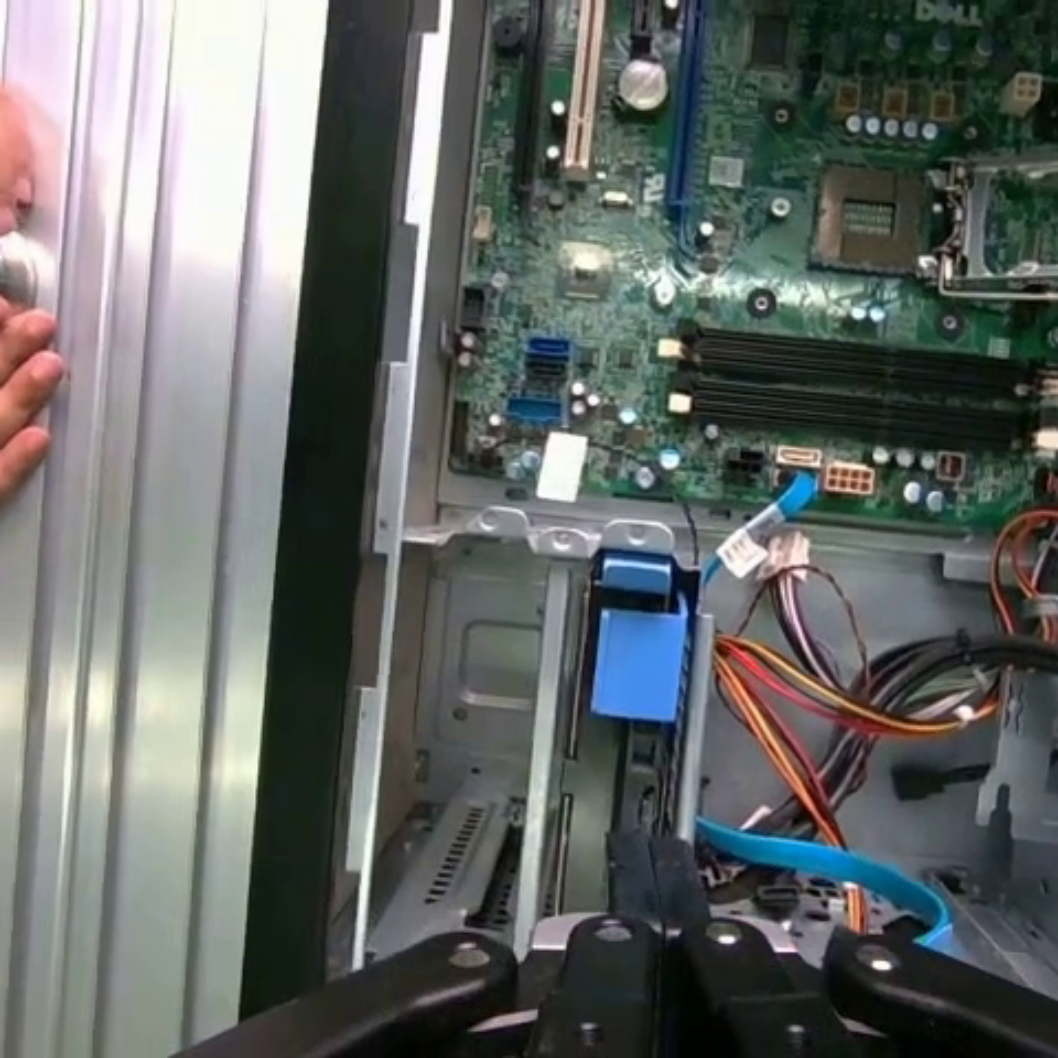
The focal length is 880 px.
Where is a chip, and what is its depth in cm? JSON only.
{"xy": [871, 208], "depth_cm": 34.3}
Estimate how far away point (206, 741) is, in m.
0.380
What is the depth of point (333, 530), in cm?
19.7
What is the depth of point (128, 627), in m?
0.378
